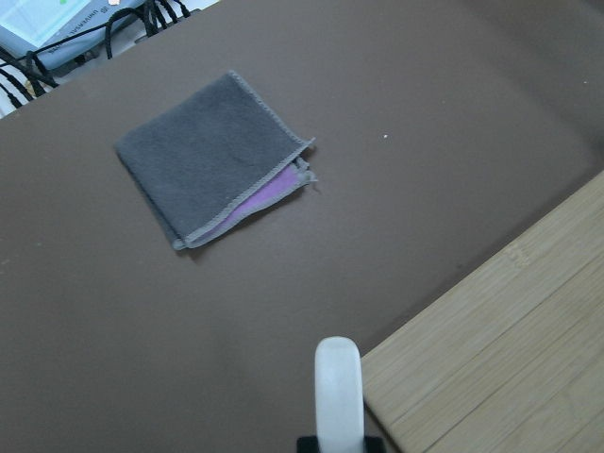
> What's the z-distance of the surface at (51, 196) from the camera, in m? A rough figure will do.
0.36 m
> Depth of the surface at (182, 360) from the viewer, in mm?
301 mm
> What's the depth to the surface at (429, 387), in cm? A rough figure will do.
27 cm
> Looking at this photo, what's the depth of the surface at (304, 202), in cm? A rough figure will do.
34 cm
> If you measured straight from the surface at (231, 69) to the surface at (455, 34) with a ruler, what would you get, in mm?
210 mm
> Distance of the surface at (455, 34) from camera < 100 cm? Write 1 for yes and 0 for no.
1
